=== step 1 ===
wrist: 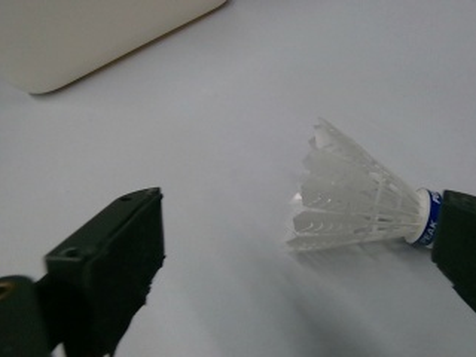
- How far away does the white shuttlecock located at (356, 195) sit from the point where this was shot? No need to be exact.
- 133 mm
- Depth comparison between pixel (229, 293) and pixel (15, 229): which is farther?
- pixel (15, 229)
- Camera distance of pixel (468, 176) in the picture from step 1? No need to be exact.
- 169 mm
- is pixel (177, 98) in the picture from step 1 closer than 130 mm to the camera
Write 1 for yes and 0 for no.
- 0
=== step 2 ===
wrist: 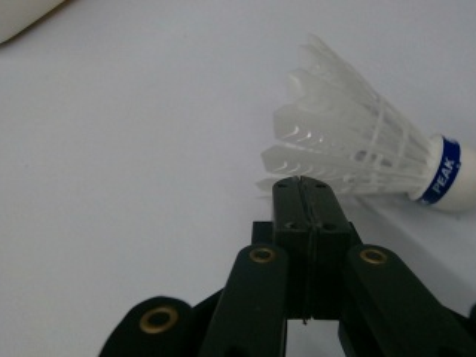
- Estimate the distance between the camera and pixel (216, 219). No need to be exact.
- 152 mm
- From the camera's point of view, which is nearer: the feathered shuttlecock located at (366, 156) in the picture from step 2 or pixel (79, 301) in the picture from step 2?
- the feathered shuttlecock located at (366, 156) in the picture from step 2
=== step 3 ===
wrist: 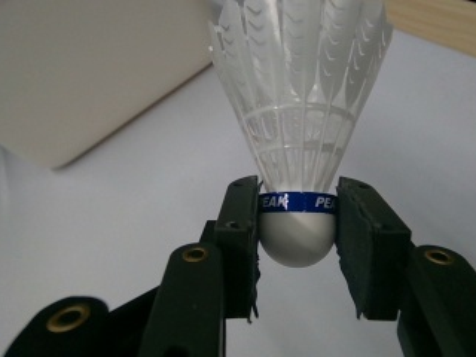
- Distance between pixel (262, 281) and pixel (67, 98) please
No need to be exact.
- 239 mm
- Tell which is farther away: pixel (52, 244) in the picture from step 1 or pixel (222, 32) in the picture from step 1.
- pixel (222, 32) in the picture from step 1
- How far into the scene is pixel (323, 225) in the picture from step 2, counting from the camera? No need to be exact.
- 79 mm
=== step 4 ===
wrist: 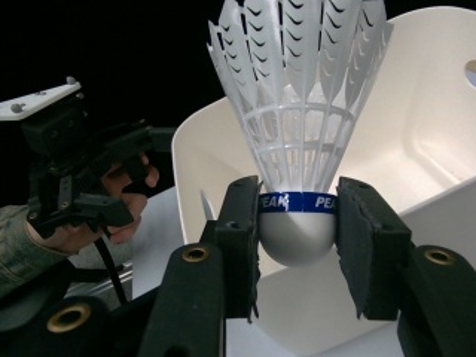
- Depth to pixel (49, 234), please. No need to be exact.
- 255 mm
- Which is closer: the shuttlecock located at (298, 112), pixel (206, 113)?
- the shuttlecock located at (298, 112)
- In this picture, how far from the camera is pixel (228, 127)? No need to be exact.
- 298 mm
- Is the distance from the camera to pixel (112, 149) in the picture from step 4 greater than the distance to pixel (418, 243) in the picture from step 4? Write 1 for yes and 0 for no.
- 1
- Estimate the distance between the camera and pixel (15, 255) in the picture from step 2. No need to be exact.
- 179 mm
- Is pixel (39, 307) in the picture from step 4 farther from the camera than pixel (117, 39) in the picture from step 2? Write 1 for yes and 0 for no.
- 1
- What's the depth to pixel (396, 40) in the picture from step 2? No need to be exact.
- 166 mm
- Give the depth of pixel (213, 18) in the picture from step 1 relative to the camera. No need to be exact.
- 343 mm
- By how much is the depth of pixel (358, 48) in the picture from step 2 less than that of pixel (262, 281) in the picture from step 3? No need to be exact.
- 47 mm
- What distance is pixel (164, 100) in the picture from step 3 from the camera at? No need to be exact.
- 364 mm
